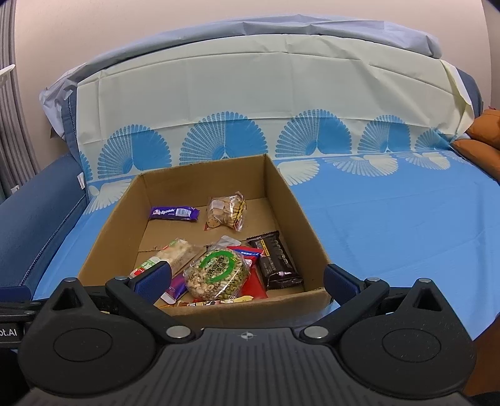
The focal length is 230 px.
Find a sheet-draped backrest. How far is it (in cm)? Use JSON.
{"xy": [250, 103], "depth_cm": 67.6}
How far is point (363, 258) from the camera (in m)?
0.368
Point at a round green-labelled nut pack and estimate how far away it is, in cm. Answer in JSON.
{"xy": [217, 272], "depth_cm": 29.1}
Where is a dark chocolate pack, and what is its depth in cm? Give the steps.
Position in the image: (277, 262)
Endpoints: (259, 268), (288, 256)
Apparent size = √((288 − 259)² + (268 − 256)²) = 31 px
Actual size ≈ 4.7 cm
Depth = focal length × actual size ÷ apparent size = 230 × 4.7 ÷ 31 = 34.9 cm
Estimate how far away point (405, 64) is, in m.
0.646
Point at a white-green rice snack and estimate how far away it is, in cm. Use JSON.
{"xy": [166, 254], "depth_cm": 35.4}
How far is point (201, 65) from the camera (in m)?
0.618
